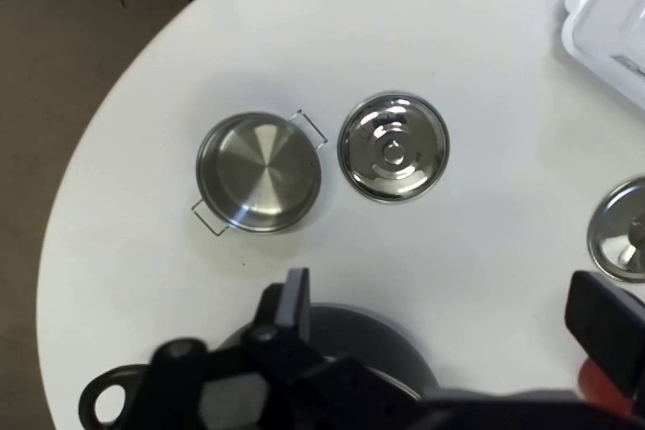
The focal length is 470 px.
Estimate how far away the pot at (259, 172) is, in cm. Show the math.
Real size ≈ 10.8 cm
Edge pixels: (196, 172), (321, 172)
Size in pixels = 321 - 196 = 125 px
Depth = focal length · real size / size in pixels = 470 · 10.8 / 125 = 40.6 cm
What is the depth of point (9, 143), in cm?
127.7
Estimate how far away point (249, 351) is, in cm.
11.0
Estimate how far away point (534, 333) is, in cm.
45.6
